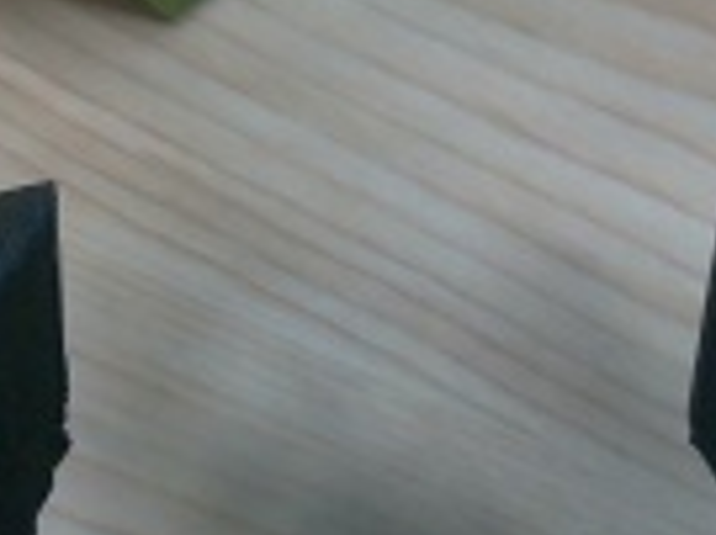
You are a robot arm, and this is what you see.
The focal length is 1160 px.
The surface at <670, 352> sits 14 cm from the camera.
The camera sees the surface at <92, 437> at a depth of 13 cm.
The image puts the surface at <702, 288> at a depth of 15 cm.
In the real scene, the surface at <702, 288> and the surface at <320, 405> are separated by 5 cm, point to point.
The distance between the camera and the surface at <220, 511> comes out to 13 cm.
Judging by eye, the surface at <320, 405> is 14 cm from the camera.
